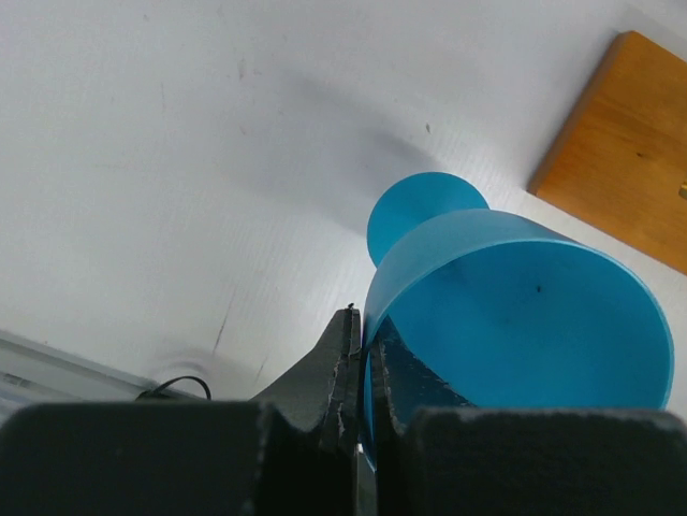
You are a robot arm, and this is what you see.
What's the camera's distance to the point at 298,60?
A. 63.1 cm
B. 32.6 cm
B. 32.6 cm
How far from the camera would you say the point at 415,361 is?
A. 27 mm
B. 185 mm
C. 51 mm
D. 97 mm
D. 97 mm
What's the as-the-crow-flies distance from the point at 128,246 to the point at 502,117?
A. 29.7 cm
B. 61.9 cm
A. 29.7 cm
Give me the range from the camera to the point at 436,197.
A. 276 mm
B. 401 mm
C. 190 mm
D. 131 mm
A. 276 mm
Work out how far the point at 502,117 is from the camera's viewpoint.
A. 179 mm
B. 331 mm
B. 331 mm
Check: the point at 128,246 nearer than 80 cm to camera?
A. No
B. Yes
B. Yes
